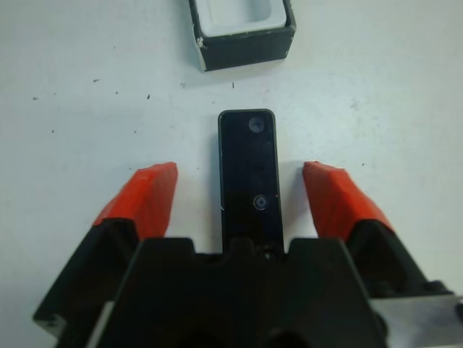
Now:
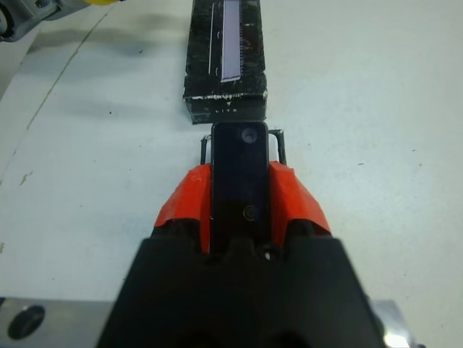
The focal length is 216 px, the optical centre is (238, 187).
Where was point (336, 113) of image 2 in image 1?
out of view
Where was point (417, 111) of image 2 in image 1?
out of view
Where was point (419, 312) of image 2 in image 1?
[389, 42]
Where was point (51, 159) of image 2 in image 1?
out of view
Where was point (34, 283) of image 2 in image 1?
[13, 77]
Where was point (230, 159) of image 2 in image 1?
moved
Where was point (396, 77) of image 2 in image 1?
out of view
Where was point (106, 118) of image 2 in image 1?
out of view
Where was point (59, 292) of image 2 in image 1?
[44, 77]
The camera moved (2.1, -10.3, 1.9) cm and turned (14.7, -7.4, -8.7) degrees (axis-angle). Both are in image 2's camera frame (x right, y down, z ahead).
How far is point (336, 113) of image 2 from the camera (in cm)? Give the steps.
Same point in image 1: out of view, so can't triangulate
Estimated depth ≈ 15.4 cm
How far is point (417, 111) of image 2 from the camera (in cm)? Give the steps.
Same point in image 1: out of view, so can't triangulate
Estimated depth ≈ 15.1 cm
